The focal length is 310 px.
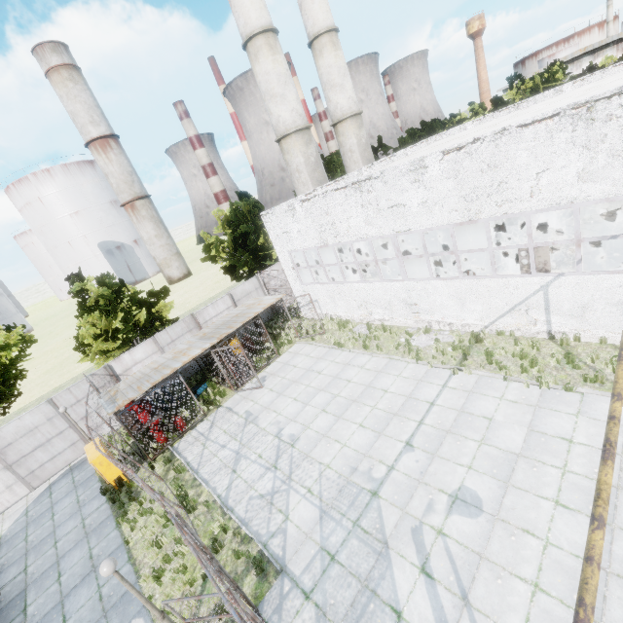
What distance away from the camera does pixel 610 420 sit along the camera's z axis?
4.18 metres

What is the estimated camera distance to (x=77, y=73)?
170 feet

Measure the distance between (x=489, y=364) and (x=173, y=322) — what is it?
1897cm

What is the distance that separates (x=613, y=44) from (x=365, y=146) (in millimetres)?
37487

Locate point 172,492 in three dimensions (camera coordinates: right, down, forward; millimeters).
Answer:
(-5511, 7174, 12375)

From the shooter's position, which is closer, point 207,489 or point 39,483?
point 207,489

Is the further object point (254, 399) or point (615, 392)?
point (254, 399)

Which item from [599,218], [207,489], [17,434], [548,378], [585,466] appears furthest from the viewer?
[599,218]

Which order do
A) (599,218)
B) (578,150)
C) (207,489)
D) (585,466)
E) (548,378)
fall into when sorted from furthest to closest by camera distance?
(599,218), (207,489), (548,378), (578,150), (585,466)

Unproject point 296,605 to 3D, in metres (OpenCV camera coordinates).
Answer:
(-0.37, 7.15, 7.56)

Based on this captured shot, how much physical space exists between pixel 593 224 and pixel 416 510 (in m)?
21.2

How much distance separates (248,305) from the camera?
20.6 meters

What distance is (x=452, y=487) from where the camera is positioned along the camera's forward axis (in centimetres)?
867

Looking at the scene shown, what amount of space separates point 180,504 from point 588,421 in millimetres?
13660

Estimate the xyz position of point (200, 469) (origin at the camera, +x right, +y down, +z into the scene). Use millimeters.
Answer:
(-4643, 6590, 12977)

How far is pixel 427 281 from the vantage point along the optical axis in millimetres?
14633

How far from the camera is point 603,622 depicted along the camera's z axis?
564cm

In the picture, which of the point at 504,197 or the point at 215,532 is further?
the point at 504,197

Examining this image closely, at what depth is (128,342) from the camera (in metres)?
19.7

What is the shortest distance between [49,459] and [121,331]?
743cm

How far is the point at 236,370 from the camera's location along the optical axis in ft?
59.7

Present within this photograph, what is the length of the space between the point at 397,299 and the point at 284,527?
1133cm

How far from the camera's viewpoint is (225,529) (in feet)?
32.6
